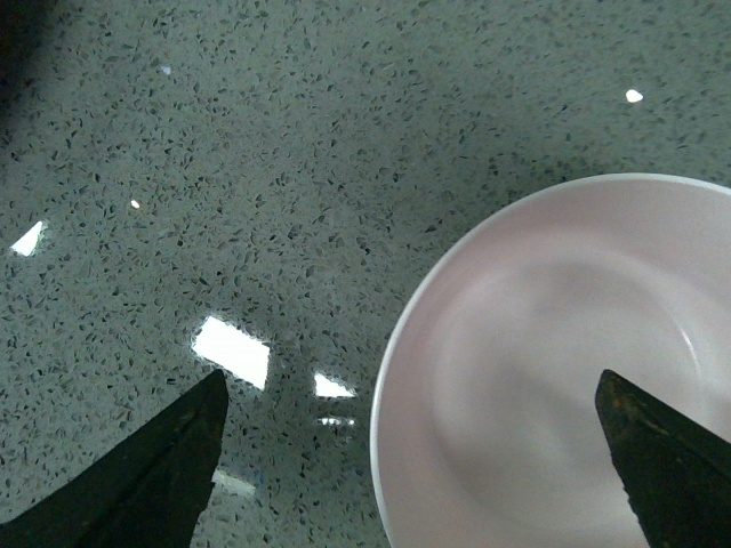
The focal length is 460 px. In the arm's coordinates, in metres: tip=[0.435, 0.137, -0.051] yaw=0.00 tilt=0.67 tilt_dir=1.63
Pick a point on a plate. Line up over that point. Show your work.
Plate: pixel (600, 273)
Where the gripper would land: (398, 374)
Error right in the image ≈ 0.062 m
Error up in the image ≈ 0.031 m
Image right, in the arm's axes = (cos(yaw), sin(yaw)) = (cos(0.00), sin(0.00)) = (1.000, 0.000)
Image up, in the arm's axes = (-sin(yaw), cos(yaw)) = (0.000, 1.000)
Move = error right · image right + error up · image up = 0.062 · (1.000, 0.000) + 0.031 · (0.000, 1.000) = (0.062, 0.031) m
New position = tip + move = (0.435, 0.137) + (0.062, 0.031) = (0.497, 0.168) m
Distance to move = √(0.062² + 0.031²) = 0.069 m
Already lined up (within 0.02 m)? 0.069 ≥ 0.02, so no
